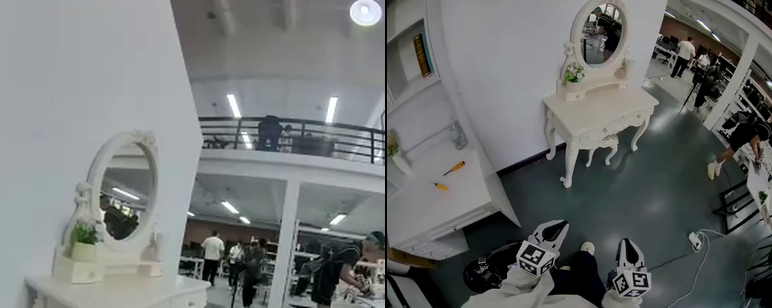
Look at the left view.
How far does the surface at 157,60 sit from the surface at 139,133?

Roughly 1.7 feet in a straight line.

Which sits closer to the camera, the surface at 139,133 or the surface at 367,86, in this frame?

Should be the surface at 139,133.

Estimate depth: the surface at 157,60.

4.7 feet.

Distance of the surface at 297,60 from the lens?

It's roughly 14.3 feet from the lens.

